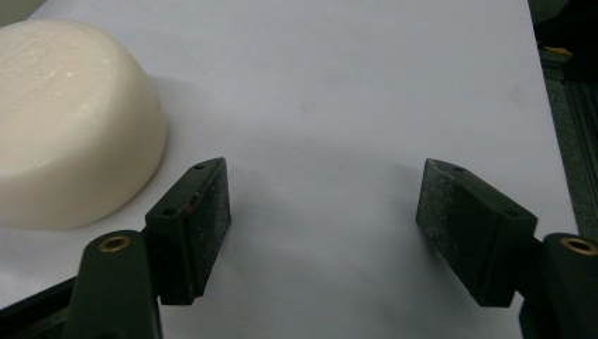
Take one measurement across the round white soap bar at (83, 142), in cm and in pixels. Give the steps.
Real span ≈ 6.3 cm
Endpoints: (83, 24), (83, 223)
Span in the image = 223 - 24 = 199 px
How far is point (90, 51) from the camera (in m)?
0.091
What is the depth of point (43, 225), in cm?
9.0
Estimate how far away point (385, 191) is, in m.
0.111
